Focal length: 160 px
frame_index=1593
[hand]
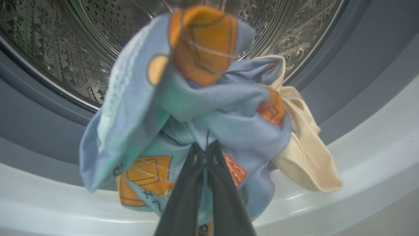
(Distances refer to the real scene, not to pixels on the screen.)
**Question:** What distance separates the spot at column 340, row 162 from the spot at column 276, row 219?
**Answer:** Approx. 9.1 centimeters

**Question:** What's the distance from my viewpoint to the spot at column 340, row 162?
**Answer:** Approx. 13.9 centimeters

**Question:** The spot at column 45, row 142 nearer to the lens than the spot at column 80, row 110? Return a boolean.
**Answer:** True

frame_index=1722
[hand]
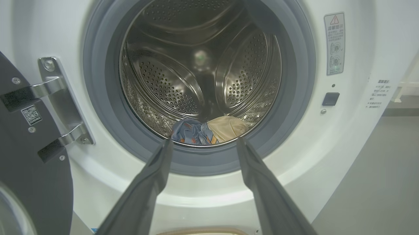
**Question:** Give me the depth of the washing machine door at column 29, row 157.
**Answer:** Approx. 17.3 centimeters

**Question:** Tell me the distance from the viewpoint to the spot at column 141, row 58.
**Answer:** Approx. 52.2 centimeters

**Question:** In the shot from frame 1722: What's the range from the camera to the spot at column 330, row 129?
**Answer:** Approx. 27.5 centimeters

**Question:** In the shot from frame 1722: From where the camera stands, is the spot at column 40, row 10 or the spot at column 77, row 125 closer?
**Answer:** The spot at column 40, row 10

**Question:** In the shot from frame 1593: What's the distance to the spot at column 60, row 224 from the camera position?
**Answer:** Approx. 15.2 centimeters

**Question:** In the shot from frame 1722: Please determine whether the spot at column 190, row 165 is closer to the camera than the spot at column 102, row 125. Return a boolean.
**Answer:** False

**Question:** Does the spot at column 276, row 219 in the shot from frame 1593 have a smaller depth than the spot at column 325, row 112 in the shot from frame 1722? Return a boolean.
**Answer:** True

